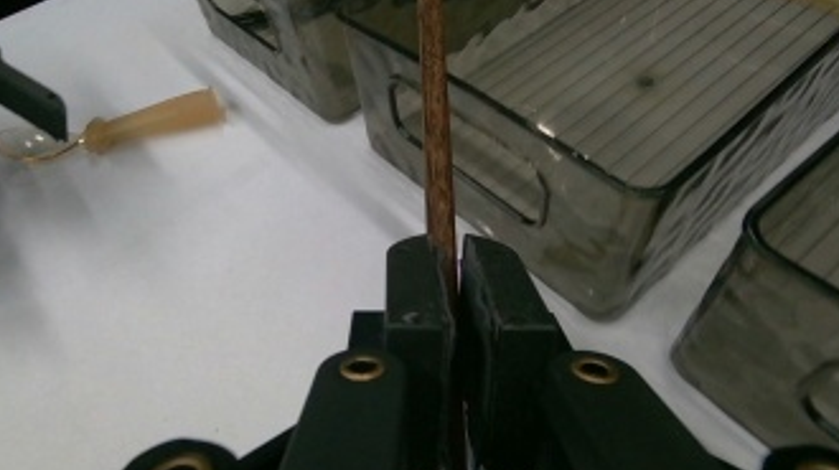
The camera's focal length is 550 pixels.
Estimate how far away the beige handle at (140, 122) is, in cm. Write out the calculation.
True size: about 7.8 cm
Edges: (85, 137), (218, 103)
Size in the image = sqrt((218 - 85)^2 + (137 - 103)^2) = 137 px
Depth = focal length * true size / size in the image = 550 * 7.8 / 137 = 31.3 cm
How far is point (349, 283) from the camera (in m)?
0.239
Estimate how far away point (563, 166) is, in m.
0.168
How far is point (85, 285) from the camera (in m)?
0.261
